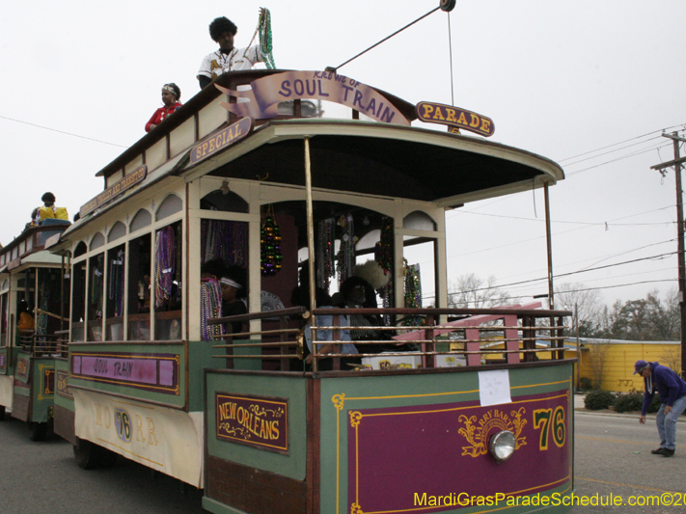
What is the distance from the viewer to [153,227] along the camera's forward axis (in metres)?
6.13

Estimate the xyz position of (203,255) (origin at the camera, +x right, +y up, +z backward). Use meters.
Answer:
(-1.23, 0.02, -5.64)

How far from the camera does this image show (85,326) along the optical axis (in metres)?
8.12

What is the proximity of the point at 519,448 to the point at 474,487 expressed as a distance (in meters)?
0.46

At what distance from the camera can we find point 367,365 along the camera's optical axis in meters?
4.70

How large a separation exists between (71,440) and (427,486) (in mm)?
6363

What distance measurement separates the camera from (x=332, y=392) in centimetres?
390

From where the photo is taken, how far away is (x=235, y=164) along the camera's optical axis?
221 inches

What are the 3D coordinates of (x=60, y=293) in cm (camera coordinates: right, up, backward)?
(-507, -66, -1148)

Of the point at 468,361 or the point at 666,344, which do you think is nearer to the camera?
the point at 468,361

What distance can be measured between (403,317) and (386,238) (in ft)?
2.81

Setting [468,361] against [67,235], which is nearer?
[468,361]

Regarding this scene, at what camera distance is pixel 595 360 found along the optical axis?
33.5 meters

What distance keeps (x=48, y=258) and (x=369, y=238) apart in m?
6.47

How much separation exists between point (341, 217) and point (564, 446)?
11.0 ft

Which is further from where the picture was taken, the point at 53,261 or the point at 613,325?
the point at 613,325

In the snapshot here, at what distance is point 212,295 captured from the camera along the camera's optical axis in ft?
17.7

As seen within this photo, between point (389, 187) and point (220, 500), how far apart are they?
335 centimetres

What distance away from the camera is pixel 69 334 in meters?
8.78

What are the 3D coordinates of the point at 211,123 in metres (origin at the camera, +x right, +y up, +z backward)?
(-1.16, 1.18, -5.67)

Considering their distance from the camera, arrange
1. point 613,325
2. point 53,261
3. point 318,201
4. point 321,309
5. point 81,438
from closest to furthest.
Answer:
point 321,309, point 318,201, point 81,438, point 53,261, point 613,325

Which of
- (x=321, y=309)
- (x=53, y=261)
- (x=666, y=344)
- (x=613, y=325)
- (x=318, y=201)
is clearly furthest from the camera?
(x=613, y=325)

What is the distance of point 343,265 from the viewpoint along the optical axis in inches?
282
